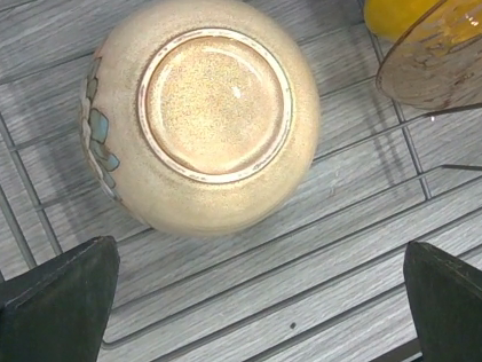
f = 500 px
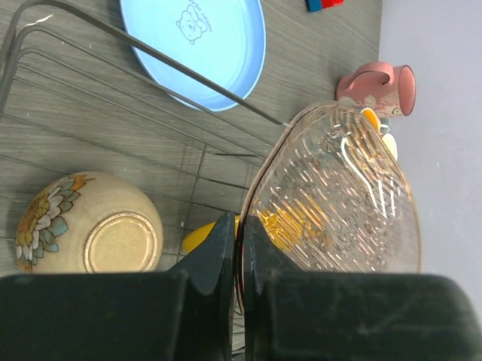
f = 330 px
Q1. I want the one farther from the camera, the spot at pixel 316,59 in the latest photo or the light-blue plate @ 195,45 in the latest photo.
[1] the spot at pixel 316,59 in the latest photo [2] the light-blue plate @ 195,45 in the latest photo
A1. [1] the spot at pixel 316,59 in the latest photo

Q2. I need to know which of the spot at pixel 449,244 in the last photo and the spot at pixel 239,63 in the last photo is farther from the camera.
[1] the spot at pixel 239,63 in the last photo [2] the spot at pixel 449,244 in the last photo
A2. [2] the spot at pixel 449,244 in the last photo

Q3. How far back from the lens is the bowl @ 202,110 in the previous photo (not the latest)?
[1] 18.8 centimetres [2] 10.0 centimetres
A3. [1] 18.8 centimetres

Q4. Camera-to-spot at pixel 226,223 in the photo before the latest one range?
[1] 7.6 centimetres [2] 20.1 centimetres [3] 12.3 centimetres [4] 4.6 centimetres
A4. [2] 20.1 centimetres

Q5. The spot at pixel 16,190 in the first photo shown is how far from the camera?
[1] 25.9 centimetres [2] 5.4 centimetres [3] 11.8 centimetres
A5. [1] 25.9 centimetres

